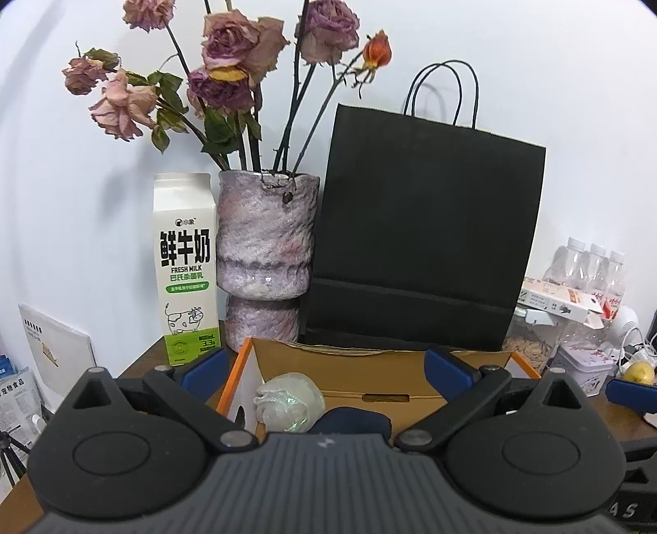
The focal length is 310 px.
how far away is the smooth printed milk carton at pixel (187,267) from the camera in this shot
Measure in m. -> approximately 0.318 m
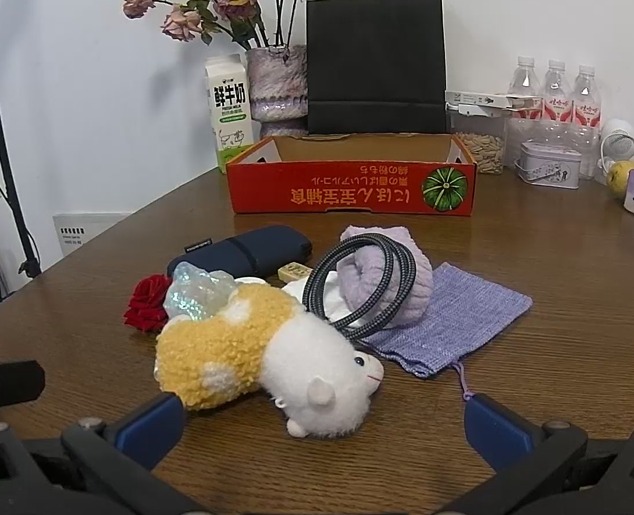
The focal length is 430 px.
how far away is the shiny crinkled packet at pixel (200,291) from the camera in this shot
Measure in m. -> approximately 0.293 m
